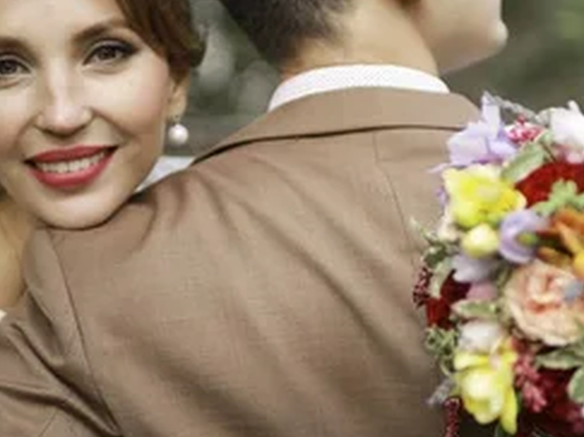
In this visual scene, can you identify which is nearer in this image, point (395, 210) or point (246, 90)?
point (395, 210)

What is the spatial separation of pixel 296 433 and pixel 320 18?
64 centimetres

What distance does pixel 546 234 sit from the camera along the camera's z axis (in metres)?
2.08

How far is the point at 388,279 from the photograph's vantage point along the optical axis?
7.72 ft

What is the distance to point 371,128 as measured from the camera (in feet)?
8.18

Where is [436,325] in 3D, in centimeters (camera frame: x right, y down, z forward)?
(17, 12, 218)

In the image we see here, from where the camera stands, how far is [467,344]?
2.11 meters

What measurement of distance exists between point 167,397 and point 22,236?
1.98ft

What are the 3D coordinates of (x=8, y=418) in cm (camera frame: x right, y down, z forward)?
(-35, 24, 228)

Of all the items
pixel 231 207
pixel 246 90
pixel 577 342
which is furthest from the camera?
pixel 246 90

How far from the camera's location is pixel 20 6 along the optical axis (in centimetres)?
261

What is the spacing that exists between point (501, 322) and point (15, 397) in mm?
618

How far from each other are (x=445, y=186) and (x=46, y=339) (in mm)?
549

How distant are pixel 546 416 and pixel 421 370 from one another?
269 millimetres

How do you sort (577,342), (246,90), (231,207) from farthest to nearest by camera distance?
(246,90)
(231,207)
(577,342)

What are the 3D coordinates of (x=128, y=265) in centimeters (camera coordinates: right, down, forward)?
(-21, 6, 239)

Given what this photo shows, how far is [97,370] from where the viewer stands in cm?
233

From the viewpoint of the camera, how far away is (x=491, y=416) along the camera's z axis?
81.4 inches

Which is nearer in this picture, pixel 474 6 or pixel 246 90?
pixel 474 6

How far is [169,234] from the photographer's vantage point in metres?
2.41

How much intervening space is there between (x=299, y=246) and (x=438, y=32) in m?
0.48

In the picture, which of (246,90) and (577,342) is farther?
(246,90)

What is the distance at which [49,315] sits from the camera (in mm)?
2358
